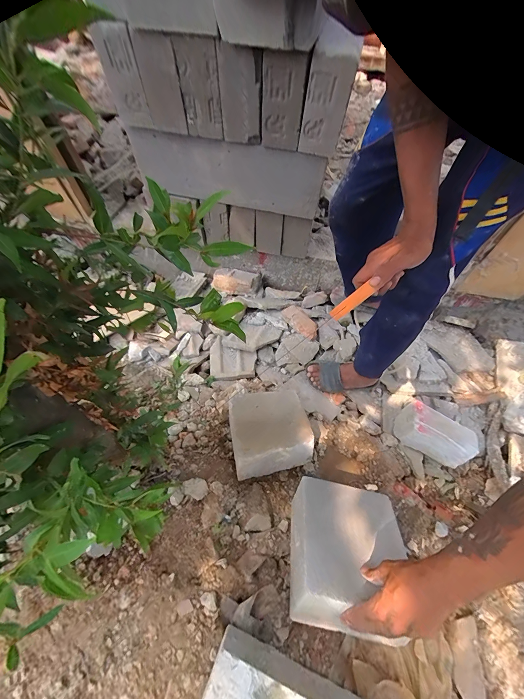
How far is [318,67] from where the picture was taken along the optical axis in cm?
60.5

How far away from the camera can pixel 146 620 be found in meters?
0.483

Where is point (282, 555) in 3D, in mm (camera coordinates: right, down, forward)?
(43, 432, 588)

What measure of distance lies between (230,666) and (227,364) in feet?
2.433

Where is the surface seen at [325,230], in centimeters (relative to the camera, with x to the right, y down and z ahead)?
(27.0, -50.9, 120.2)

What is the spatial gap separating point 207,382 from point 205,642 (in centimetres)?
63.6

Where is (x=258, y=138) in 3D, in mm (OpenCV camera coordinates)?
(-9, -570, 761)

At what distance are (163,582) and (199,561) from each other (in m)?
0.069

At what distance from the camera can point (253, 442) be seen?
2.200 feet

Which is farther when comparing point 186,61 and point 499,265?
point 499,265

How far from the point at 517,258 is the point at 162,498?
116.8cm

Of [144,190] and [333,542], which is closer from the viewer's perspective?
[333,542]

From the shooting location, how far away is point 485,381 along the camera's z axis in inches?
39.51

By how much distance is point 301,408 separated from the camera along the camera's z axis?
778 mm

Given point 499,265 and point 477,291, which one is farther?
point 477,291

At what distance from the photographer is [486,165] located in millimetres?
431

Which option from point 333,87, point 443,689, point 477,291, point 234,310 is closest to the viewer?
point 234,310

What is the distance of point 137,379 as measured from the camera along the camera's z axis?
0.970 metres

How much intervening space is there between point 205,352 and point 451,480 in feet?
2.967

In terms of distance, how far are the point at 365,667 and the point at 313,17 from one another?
3.781 feet

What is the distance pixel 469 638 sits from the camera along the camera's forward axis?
0.509 metres

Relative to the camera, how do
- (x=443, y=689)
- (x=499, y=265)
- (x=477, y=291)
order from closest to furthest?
(x=443, y=689), (x=499, y=265), (x=477, y=291)

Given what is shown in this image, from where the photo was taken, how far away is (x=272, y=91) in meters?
0.664
